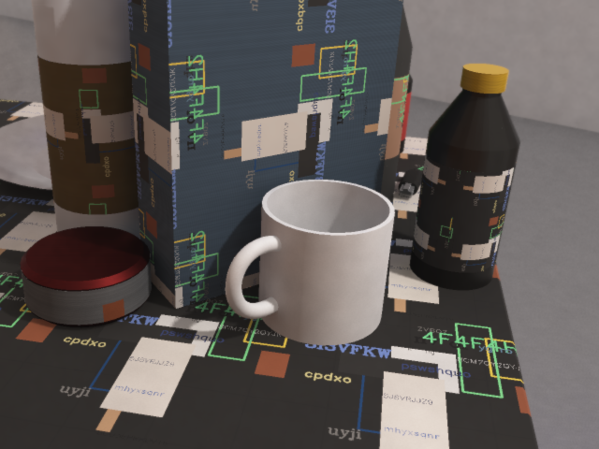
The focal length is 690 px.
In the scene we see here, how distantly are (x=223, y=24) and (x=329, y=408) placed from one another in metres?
0.229

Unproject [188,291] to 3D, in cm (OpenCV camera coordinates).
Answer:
(-7.5, 4.5, 46.8)

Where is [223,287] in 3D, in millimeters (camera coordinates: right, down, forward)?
(-54, 44, 484)

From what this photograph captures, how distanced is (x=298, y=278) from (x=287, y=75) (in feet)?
0.428

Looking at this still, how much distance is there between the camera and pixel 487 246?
0.501m

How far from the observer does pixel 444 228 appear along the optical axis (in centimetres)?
49.6

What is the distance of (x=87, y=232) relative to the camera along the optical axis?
0.486 meters

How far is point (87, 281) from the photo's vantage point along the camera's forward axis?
0.428 metres

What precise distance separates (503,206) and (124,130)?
27.1cm

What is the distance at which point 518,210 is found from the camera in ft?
7.998

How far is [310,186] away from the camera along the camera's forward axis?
480 mm

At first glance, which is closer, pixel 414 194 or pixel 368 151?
pixel 368 151

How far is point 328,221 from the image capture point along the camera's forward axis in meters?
0.493

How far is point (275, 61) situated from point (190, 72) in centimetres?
5.9

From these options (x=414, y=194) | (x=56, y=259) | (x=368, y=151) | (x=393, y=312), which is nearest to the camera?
(x=56, y=259)

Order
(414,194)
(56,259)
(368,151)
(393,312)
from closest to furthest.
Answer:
(56,259) < (393,312) < (368,151) < (414,194)

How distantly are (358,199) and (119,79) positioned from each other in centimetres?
18.3

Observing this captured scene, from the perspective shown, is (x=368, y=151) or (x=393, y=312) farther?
(x=368, y=151)

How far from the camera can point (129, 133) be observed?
48.7cm

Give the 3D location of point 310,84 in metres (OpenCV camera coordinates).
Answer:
(0.007, -0.092, 0.457)

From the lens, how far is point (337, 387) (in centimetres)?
40.5

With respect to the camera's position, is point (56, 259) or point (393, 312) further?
point (393, 312)

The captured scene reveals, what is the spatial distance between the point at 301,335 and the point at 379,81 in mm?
187
